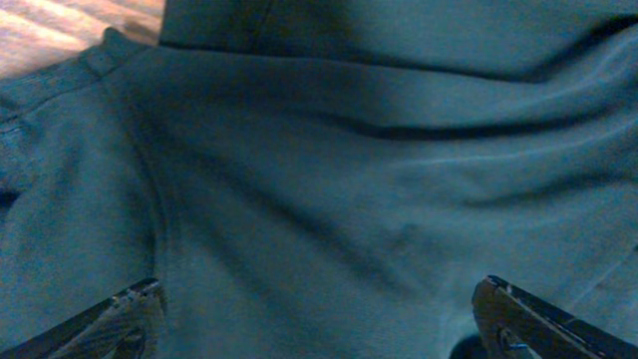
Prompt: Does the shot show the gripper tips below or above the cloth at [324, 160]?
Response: Below.

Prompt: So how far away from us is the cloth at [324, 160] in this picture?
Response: 19.7cm.

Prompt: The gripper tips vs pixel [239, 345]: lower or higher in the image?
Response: Higher.

